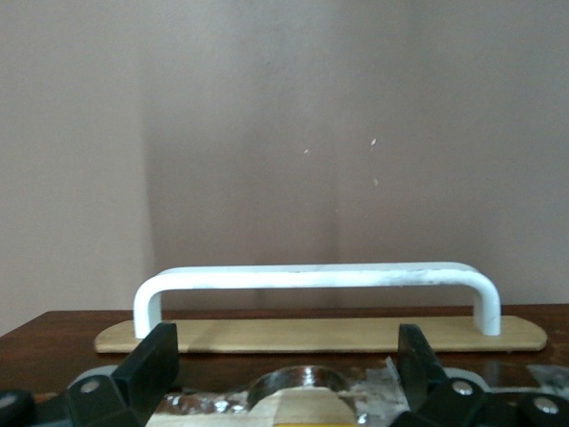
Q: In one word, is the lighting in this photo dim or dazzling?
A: Dim
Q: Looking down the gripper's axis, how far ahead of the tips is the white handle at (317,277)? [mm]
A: 44
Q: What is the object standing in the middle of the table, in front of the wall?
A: It is a white bar-shaped handle mounted on a flat, light wooden board with rounded ends.
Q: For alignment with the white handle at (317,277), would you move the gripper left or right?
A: right
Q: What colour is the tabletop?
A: Dark brown
